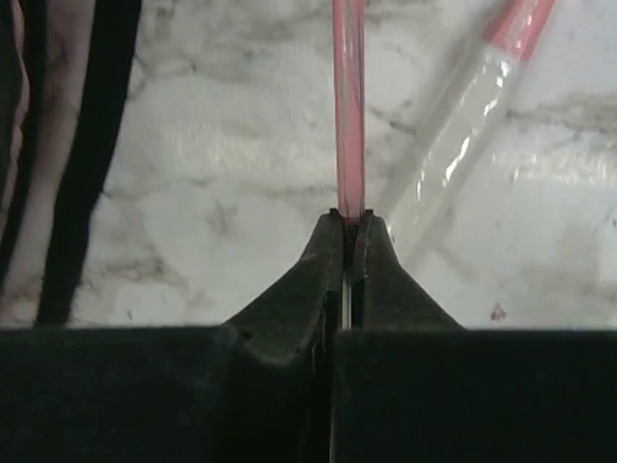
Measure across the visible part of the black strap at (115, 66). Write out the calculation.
Real span ≈ 1.8 cm
Endpoints: (88, 61), (131, 69)
Span in pixels = √((131 - 88)² + (69 - 61)²) = 44 px
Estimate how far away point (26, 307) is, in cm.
27.0
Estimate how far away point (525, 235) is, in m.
0.243
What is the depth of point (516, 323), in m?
0.255
